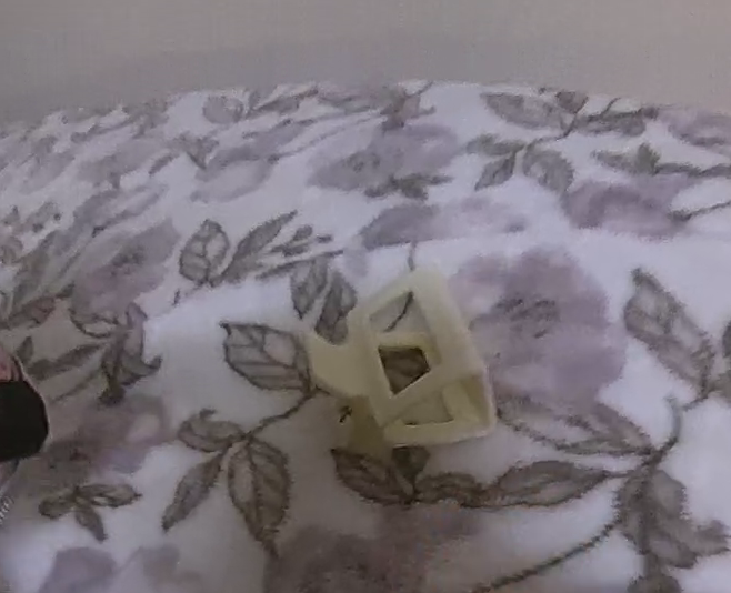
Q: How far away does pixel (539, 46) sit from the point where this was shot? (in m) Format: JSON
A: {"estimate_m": 0.371}
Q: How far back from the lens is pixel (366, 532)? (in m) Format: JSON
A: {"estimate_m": 0.183}
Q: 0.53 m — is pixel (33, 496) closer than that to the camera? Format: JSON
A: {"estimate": true}
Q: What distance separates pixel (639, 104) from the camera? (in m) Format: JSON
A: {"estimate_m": 0.333}
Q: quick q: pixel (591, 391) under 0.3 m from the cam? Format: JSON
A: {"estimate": true}
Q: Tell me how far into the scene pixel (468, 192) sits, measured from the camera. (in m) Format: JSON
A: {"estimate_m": 0.299}
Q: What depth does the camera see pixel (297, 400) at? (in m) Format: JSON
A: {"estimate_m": 0.228}
